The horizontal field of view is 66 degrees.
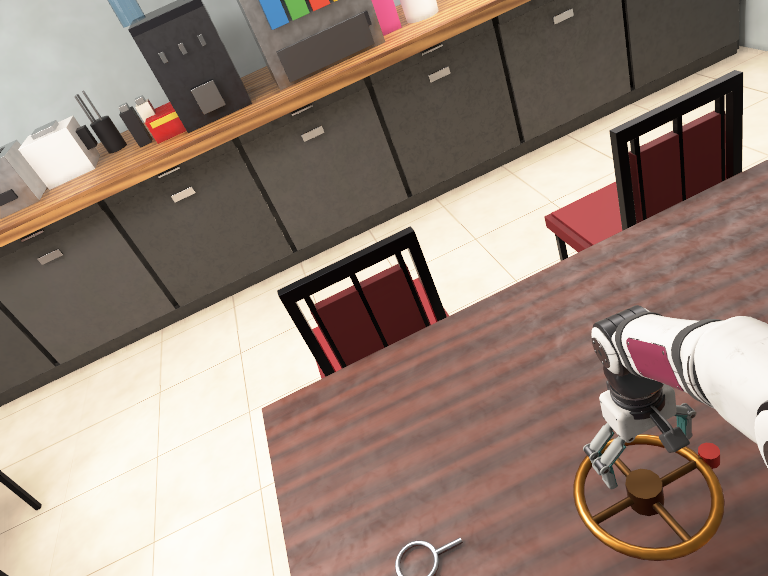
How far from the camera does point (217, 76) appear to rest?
2.922m

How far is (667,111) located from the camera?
1.539m

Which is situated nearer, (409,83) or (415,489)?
(415,489)

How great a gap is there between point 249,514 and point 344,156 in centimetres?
192.6

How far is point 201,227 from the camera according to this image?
127.95 inches

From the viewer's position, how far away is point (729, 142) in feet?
5.475

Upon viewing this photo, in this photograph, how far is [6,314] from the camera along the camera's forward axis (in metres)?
3.187

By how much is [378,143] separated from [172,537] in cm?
218.8

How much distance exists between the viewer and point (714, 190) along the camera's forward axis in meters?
1.502

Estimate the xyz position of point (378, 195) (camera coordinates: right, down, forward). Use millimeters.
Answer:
(-32, -541, 3461)

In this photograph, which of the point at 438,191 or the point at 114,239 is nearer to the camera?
the point at 114,239

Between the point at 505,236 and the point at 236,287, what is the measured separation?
5.201ft

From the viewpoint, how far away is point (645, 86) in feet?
11.854

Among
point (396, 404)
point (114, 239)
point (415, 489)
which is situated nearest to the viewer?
point (415, 489)

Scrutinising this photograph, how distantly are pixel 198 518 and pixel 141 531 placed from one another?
25.4 centimetres

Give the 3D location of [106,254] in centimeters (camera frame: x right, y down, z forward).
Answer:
(-148.8, -18.0, 317.3)

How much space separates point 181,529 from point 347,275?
1.404m

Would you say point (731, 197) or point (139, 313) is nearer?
point (731, 197)

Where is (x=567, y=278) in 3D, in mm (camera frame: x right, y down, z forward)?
(445, -23, 1436)

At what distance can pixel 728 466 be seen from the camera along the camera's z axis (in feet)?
3.140

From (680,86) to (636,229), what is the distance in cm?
264.8

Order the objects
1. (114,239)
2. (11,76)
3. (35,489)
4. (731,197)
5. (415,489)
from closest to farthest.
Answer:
(415,489)
(731,197)
(35,489)
(114,239)
(11,76)

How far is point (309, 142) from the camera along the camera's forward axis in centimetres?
318.8
